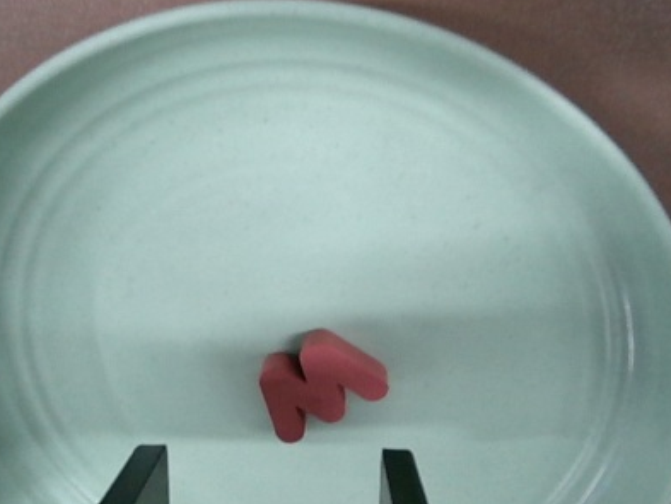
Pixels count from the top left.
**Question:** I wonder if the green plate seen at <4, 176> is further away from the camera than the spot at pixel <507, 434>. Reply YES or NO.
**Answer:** NO

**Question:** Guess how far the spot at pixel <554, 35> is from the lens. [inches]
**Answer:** 5.9 in

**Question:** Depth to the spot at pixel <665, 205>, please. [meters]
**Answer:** 0.165 m

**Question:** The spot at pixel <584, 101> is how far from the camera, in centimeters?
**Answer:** 15.7 cm

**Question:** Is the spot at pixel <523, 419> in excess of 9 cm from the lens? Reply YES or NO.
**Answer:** YES

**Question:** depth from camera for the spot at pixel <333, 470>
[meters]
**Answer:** 0.201 m

